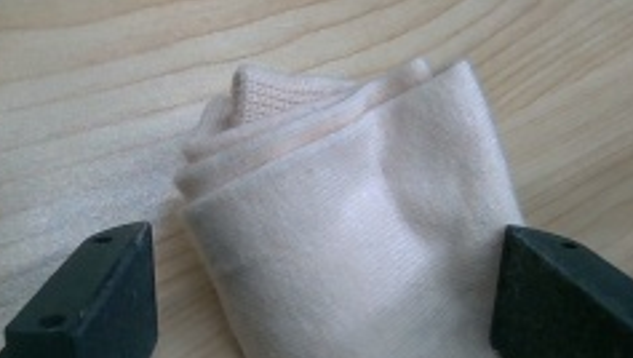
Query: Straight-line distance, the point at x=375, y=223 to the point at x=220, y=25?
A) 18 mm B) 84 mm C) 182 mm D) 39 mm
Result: B) 84 mm
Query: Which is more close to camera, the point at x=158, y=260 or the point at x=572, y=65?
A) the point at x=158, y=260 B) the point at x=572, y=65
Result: A) the point at x=158, y=260
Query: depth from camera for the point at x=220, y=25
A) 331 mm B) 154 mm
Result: B) 154 mm
